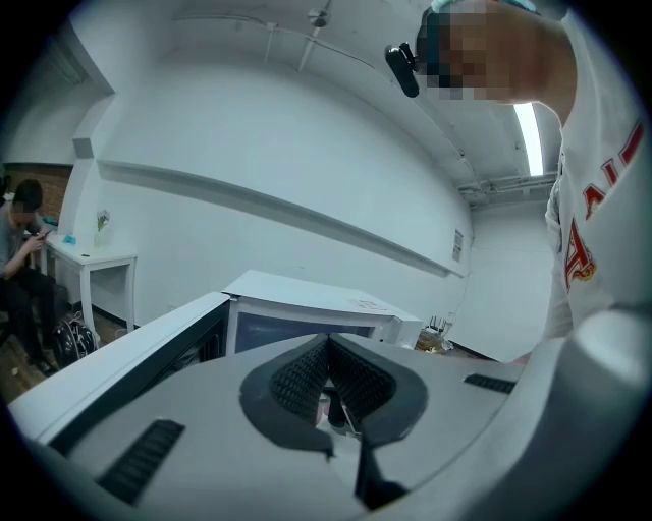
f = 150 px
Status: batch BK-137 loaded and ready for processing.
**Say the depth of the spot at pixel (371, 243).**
168 cm

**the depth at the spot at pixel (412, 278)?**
200 cm

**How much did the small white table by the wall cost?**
Can't tell from the photo.

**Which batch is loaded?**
BK-137

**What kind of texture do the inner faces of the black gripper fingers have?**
They have a bumpy, grid-like texture.

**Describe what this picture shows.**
A fisheye view from a gripper with black jaws shows a white-walled room with a white box-shaped appliance ahead, a person in a white jersey close by on the right, and another person sitting near a white table on the left.

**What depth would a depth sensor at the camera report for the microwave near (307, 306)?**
26 cm

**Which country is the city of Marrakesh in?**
Morocco

